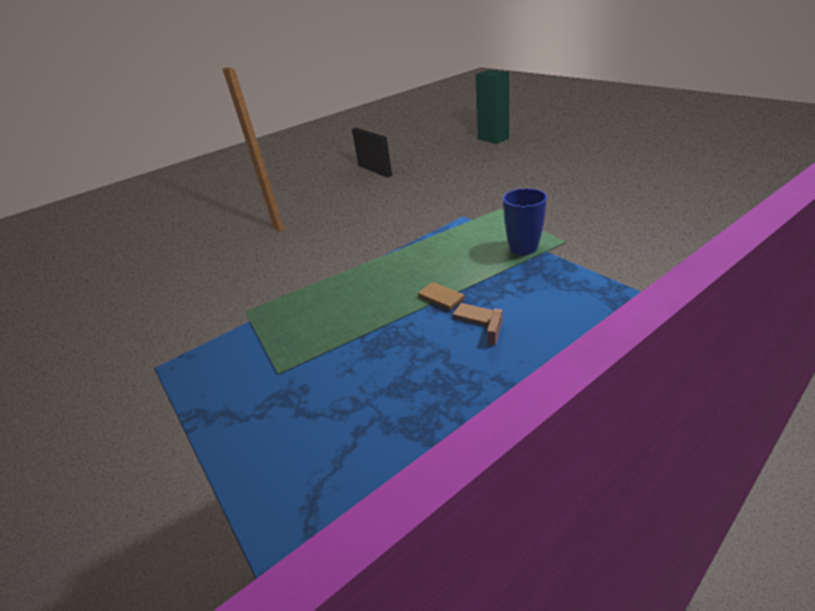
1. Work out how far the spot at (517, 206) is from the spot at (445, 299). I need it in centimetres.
24.0
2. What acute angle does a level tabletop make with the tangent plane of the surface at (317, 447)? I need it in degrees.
0
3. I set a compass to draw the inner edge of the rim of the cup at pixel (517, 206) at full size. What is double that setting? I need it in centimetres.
8.2
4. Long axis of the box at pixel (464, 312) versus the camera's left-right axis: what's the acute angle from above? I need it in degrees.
30
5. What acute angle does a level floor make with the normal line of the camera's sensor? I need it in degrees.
37
